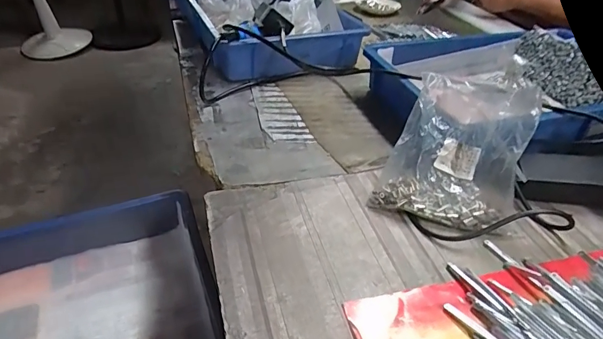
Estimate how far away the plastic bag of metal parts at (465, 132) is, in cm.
50.6
